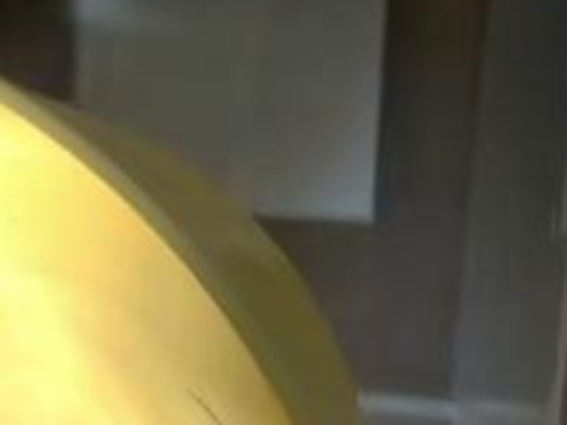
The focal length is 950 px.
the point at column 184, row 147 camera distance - 22.4 cm
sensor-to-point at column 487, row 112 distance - 22.1 cm
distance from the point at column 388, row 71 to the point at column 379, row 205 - 3.1 cm
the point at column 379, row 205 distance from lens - 21.9 cm
